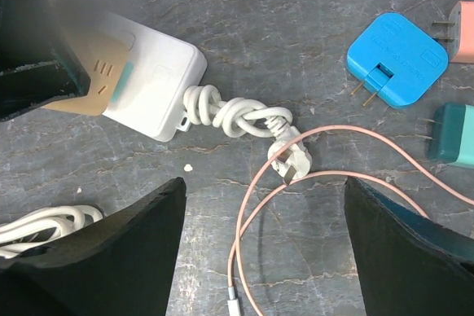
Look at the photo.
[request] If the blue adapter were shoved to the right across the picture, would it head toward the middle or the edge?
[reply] the edge
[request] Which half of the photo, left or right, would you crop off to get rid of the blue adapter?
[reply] right
